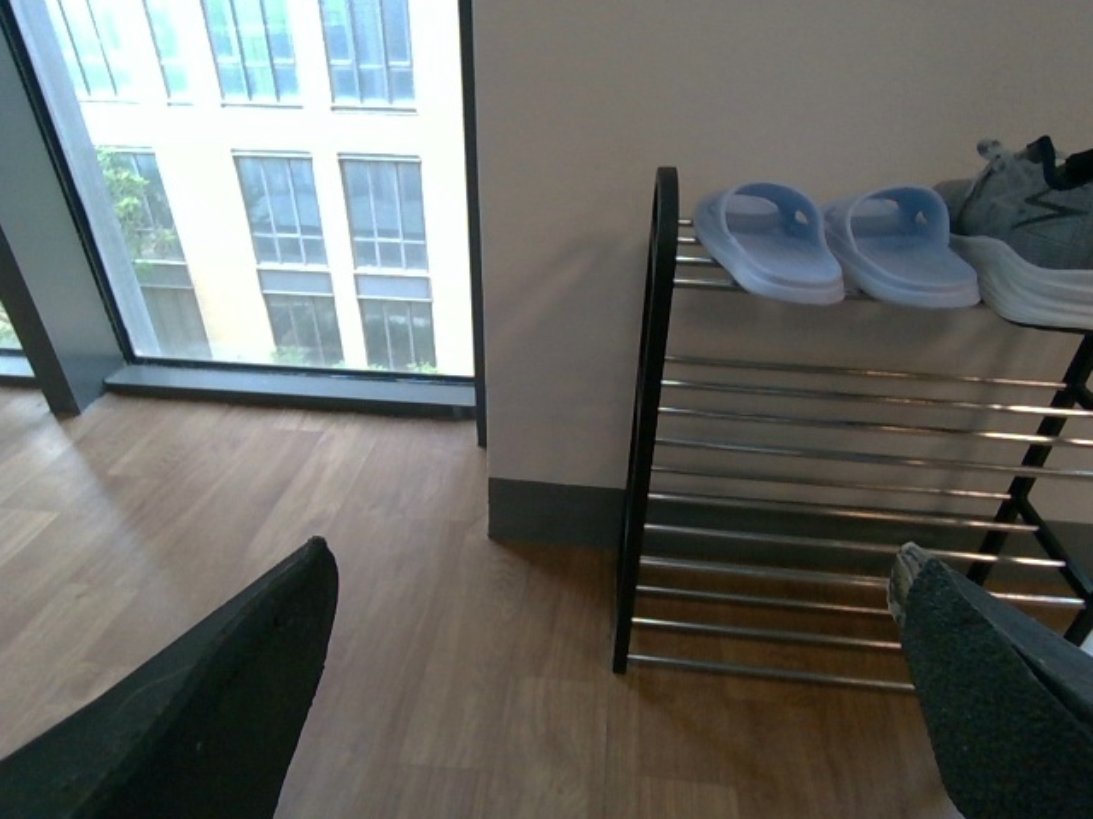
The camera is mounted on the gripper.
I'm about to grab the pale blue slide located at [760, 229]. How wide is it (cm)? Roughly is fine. 9 cm
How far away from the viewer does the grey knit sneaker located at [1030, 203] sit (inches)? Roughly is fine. 20 in
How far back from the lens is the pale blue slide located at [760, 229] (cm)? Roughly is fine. 59 cm
